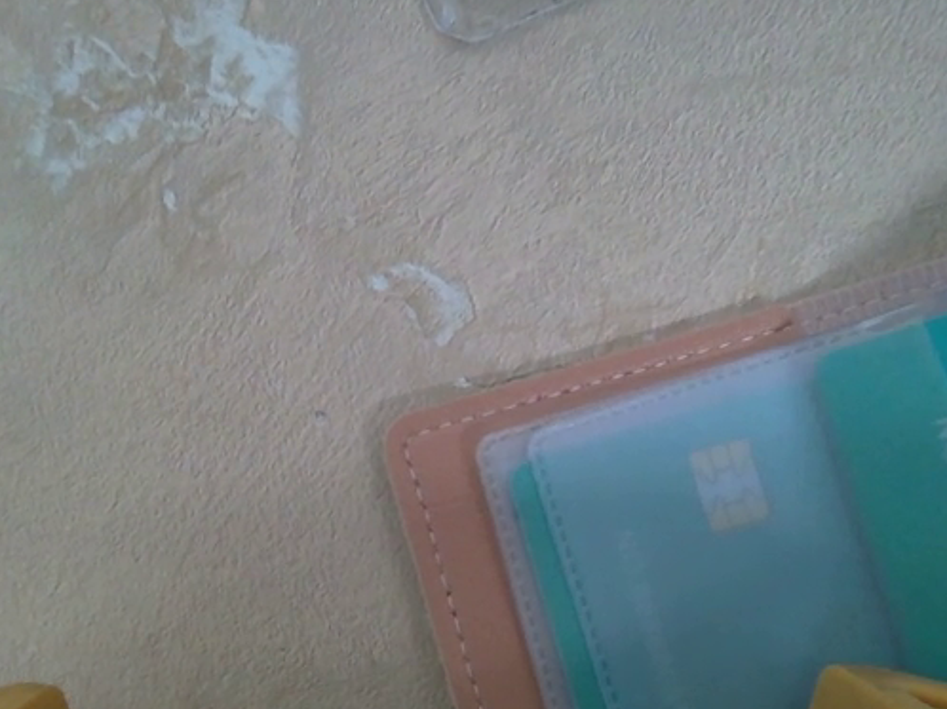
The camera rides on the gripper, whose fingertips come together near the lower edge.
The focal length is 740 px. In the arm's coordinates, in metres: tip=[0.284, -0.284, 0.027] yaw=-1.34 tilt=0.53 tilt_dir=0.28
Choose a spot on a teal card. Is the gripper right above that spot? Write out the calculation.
Teal card: pixel (934, 402)
Where the gripper would land: (434, 686)
Offset right in the image: about 0.063 m
Offset up in the image: about 0.039 m
Image right, in the arm's axes = (cos(yaw), sin(yaw)) = (cos(-1.34), sin(-1.34)) = (0.229, -0.973)
Image up, in the arm's axes = (-sin(yaw), cos(yaw)) = (0.973, 0.229)
Move = offset right * image right + offset up * image up = 0.063 * (0.229, -0.973) + 0.039 * (0.973, 0.229) = (0.052, -0.052) m
Goal = tip + move = (0.284, -0.284) + (0.052, -0.052) = (0.336, -0.336) m
Length of the move = sqrt(0.052^2 + (-0.052)^2) = 0.074 m
Lined up (within 0.02 m)? 0.074 >= 0.02, so no
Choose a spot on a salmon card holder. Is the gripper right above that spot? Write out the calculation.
Salmon card holder: pixel (681, 460)
Where the gripper would land: (434, 686)
Offset right in the image: about 0.033 m
Offset up in the image: about 0.031 m
Image right, in the arm's axes = (cos(yaw), sin(yaw)) = (cos(-1.34), sin(-1.34)) = (0.229, -0.973)
Image up, in the arm's axes = (-sin(yaw), cos(yaw)) = (0.973, 0.229)
Move = offset right * image right + offset up * image up = 0.033 * (0.229, -0.973) + 0.031 * (0.973, 0.229) = (0.038, -0.025) m
Goal = tip + move = (0.284, -0.284) + (0.038, -0.025) = (0.322, -0.309) m
Length of the move = sqrt(0.038^2 + (-0.025)^2) = 0.045 m
Lined up (within 0.02 m)? 0.045 >= 0.02, so no
